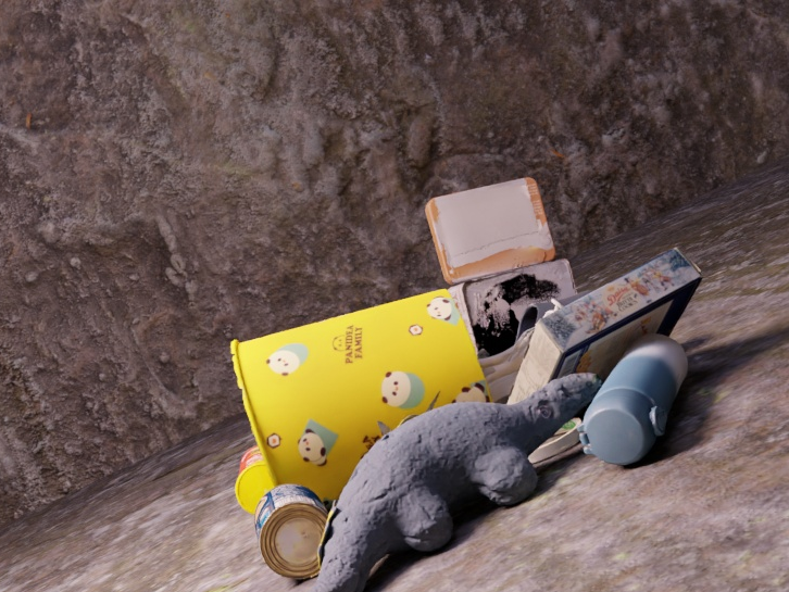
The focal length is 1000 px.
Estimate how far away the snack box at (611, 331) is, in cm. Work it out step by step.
Edges: (516, 378), (701, 279)
Actual span across the view ≈ 21.7 cm
Span in the image = sqrt((701 - 516)^2 + (378 - 279)^2) = 210 px
Depth = focal length * actual span / span in the image = 1000 * 21.7 / 210 = 103.3 cm
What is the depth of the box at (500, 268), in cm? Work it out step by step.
Edges: (449, 193), (510, 347)
Actual span across the view ≈ 24.3 cm
Span in the image = sqrt((510 - 449)^2 + (347 - 193)^2) = 166 px
Depth = focal length * actual span / span in the image = 1000 * 24.3 / 166 = 146.4 cm
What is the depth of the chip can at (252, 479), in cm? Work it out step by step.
Edges: (254, 446), (253, 513)
Actual span across the view ≈ 9.4 cm
Span in the image = sqrt((254 - 253)^2 + (513 - 446)^2) = 67 px
Depth = focal length * actual span / span in the image = 1000 * 9.4 / 67 = 140.3 cm
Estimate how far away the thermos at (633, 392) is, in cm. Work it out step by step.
Edges: (675, 339), (600, 460)
Actual span across the view ≈ 12.8 cm
Span in the image = sqrt((675 - 600)^2 + (460 - 339)^2) = 142 px
Depth = focal length * actual span / span in the image = 1000 * 12.8 / 142 = 90.1 cm
